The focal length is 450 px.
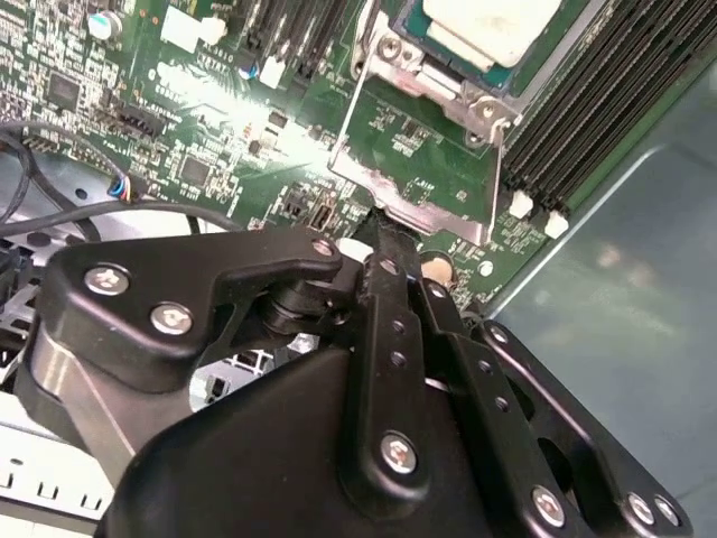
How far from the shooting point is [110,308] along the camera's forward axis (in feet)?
0.213

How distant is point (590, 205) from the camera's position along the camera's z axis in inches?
7.94

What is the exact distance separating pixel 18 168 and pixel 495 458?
0.761ft

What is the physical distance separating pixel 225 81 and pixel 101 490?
0.612 feet

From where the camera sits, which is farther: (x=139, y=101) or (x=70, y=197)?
(x=70, y=197)

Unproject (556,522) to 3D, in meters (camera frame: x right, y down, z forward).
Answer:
(0.029, 0.037, 0.064)

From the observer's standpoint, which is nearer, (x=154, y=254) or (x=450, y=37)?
(x=154, y=254)

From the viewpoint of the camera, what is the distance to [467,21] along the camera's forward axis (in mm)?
157

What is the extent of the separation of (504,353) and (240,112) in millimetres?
141

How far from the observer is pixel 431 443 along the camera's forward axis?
68 millimetres

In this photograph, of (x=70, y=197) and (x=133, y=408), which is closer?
(x=133, y=408)

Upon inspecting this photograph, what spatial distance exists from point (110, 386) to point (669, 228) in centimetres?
18.3

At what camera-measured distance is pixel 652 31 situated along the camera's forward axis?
0.165m

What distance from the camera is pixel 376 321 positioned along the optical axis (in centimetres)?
9.2

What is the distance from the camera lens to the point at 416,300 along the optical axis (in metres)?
0.126

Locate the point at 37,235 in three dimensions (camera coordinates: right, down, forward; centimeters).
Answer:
(-16.9, -1.6, 23.3)

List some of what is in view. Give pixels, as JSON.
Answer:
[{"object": "open cover", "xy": [398, 193]}]

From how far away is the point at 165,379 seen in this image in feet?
0.218
